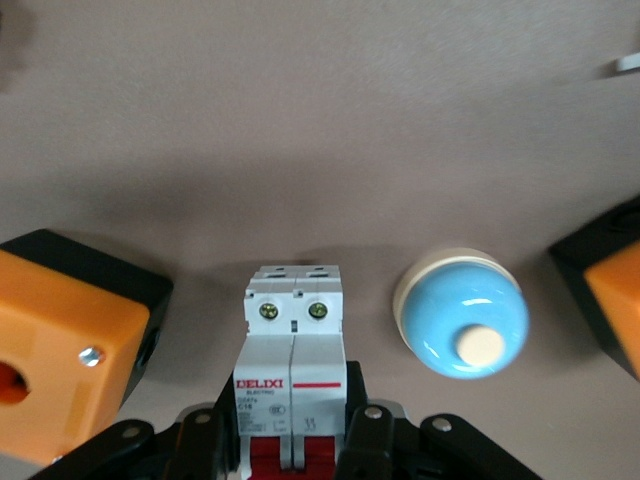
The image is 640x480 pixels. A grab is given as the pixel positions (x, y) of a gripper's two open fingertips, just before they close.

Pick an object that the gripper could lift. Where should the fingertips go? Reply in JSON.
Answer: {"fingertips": [[379, 316], [527, 301]]}

